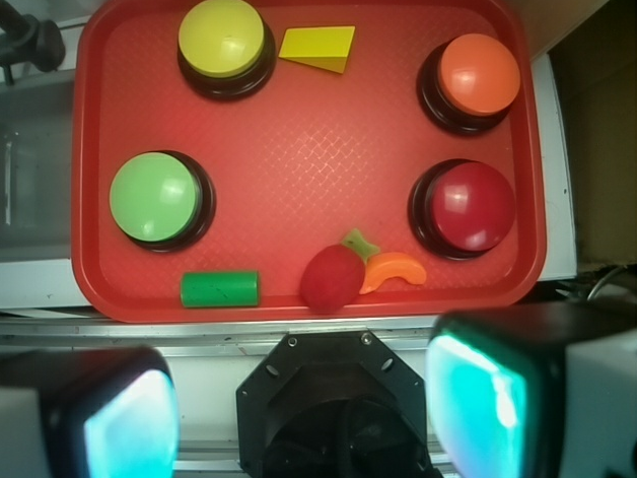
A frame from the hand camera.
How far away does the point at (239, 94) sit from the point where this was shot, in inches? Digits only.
11.1
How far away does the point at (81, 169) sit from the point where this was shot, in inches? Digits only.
10.4
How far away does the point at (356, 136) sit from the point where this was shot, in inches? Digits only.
11.6
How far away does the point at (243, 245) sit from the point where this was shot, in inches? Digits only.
11.1
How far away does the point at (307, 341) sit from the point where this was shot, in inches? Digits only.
10.2
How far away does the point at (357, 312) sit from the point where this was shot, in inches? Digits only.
10.7
